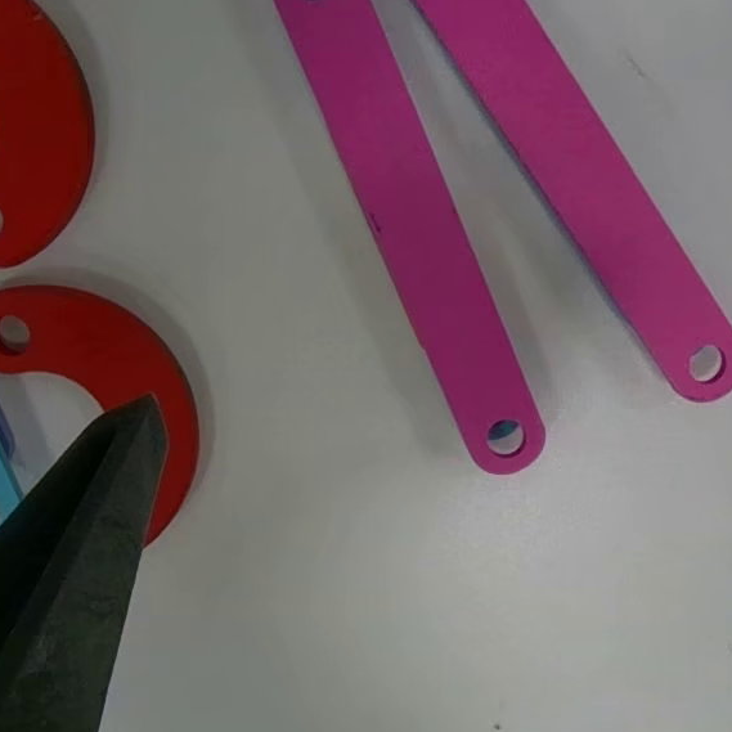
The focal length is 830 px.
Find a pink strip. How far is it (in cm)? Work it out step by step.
Position in the image: (445, 336)
Endpoints: (377, 242), (454, 209)
Span in pixels = √((454 - 377)² + (242 - 209)²) = 84 px
Actual span ≈ 2.0 cm
Distance = focal length × actual span / span in pixels = 830 × 2.0 / 84 = 19.8 cm
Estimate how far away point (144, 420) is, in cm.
11.6
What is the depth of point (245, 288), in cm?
20.3
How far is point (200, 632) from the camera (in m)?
0.223
